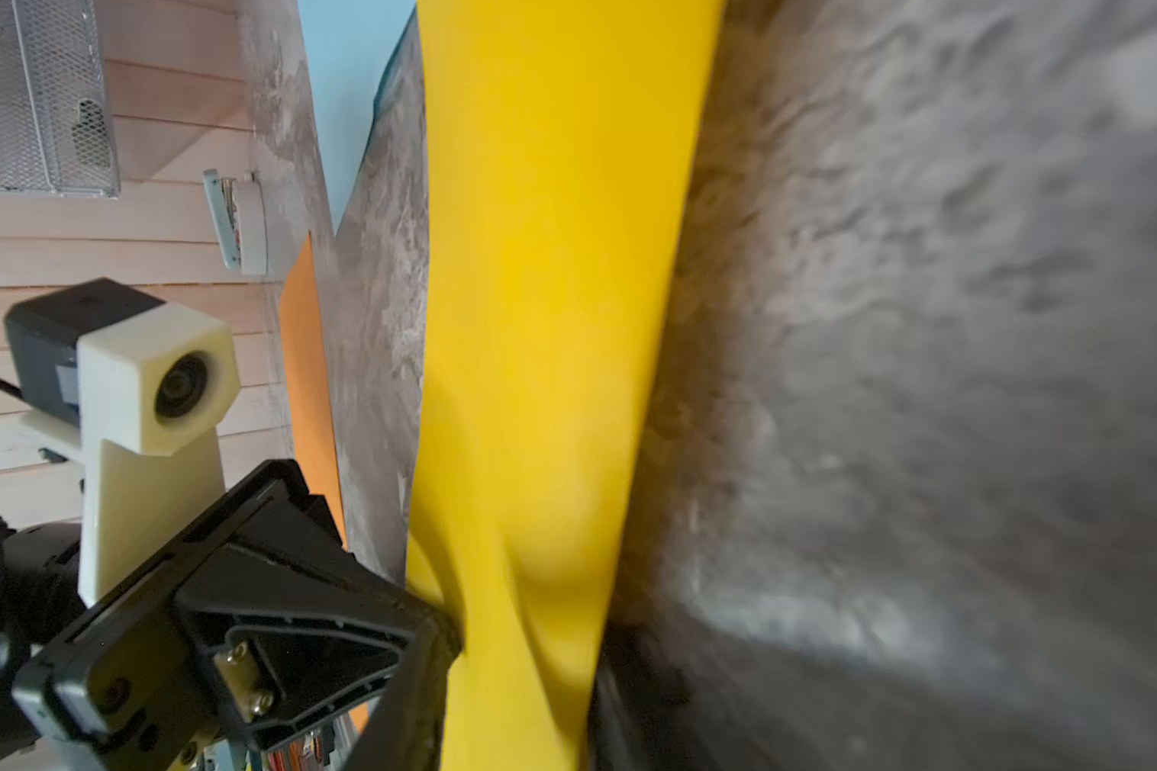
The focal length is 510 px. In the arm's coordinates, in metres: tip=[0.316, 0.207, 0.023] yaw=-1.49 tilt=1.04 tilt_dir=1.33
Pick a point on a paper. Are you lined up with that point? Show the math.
Paper: at (554, 229)
Going straight down, the gripper lands at: (560, 639)
Gap right in the picture ~ 0.000 m
Gap up in the picture ~ 0.072 m
Picture right, in the arm's axes = (cos(yaw), sin(yaw)) = (cos(-1.49), sin(-1.49)) = (0.081, -0.997)
Picture up, in the arm's axes = (-sin(yaw), cos(yaw)) = (0.997, 0.081)
Move = gap right * picture right + gap up * picture up = 0.000 * (0.081, -0.997) + 0.072 * (0.997, 0.081) = (0.072, 0.006) m
New position = tip + move = (0.316, 0.207) + (0.072, 0.006) = (0.388, 0.213) m
Distance to move = sqrt(0.072**2 + 0.006**2) = 0.072 m
Lined up (within 0.02 m)? 0.072 >= 0.02, so no
